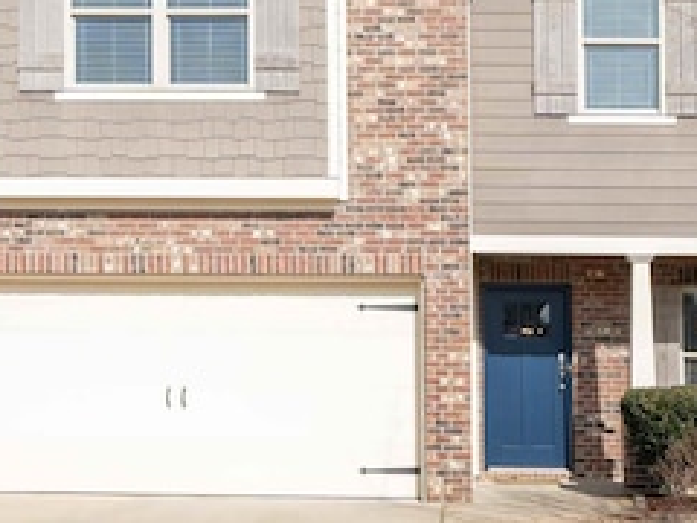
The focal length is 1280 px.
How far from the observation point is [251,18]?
1140 cm

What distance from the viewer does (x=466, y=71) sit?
11.5 meters

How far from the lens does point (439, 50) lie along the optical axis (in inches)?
454

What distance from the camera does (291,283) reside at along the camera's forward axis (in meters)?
11.8

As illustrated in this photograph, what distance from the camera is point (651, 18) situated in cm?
1245

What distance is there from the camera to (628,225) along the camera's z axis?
40.6 feet

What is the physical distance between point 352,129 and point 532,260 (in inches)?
104

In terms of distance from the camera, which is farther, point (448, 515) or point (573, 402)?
point (573, 402)

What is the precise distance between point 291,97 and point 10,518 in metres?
4.19

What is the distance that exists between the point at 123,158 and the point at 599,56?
473 cm

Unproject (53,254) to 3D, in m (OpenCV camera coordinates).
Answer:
(-2.63, -0.08, 11.78)

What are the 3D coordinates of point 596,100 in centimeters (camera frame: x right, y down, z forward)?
(246, -160, 1251)

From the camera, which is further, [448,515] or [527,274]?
[527,274]

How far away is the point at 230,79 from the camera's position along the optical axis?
11496mm

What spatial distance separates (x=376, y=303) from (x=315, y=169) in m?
1.35

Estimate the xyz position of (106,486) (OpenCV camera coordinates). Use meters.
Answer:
(-2.17, 2.01, 11.98)

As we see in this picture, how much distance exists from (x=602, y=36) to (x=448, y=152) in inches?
89.6

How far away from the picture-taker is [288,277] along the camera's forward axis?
11.7m

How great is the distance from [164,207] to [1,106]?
5.63 ft

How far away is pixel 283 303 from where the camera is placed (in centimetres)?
1184
